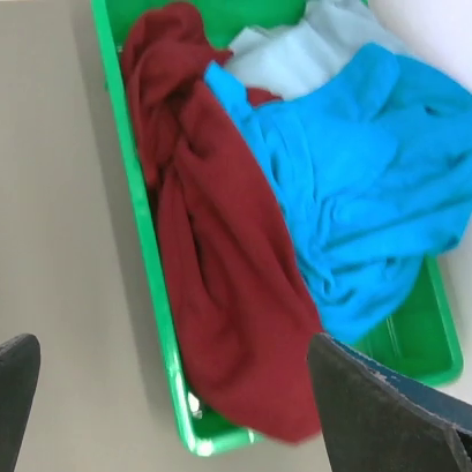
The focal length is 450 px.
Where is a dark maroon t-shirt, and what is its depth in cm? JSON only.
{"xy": [218, 254], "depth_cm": 31.0}
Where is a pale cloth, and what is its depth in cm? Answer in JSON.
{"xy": [299, 40], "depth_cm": 39.5}
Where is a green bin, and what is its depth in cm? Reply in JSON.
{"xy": [160, 300], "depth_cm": 32.6}
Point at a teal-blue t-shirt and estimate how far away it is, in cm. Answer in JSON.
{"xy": [368, 196], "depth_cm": 33.6}
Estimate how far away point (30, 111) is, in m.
0.388
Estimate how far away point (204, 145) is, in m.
0.310
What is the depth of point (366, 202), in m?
0.334
